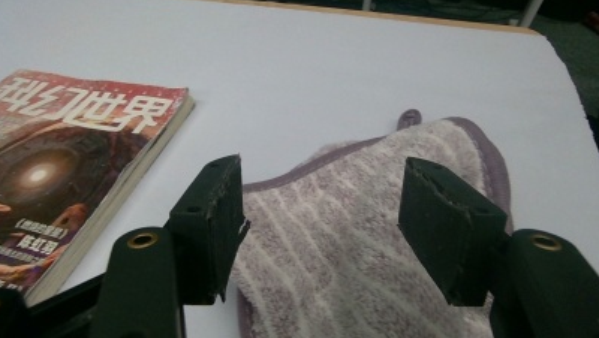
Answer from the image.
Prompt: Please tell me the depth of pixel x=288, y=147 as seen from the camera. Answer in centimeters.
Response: 23.6 cm

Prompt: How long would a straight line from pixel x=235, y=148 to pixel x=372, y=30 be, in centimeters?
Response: 21.0 cm

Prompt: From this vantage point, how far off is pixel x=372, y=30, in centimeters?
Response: 34.5 cm

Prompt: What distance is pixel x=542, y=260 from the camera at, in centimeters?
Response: 6.2 cm

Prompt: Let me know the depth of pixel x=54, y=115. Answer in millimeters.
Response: 255 mm

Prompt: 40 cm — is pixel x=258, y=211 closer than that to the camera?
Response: yes

